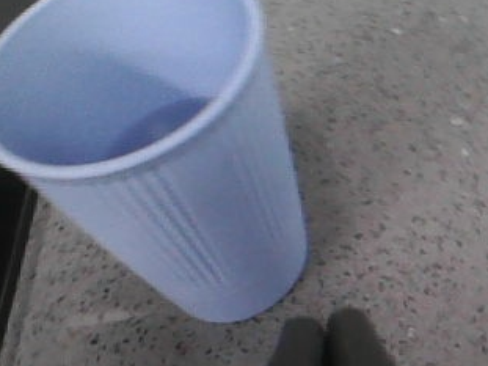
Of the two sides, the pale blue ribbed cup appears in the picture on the left.
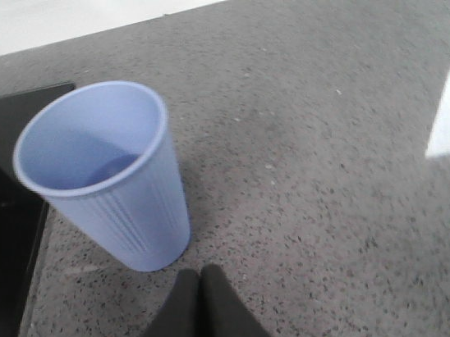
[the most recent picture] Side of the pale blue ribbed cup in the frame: left.
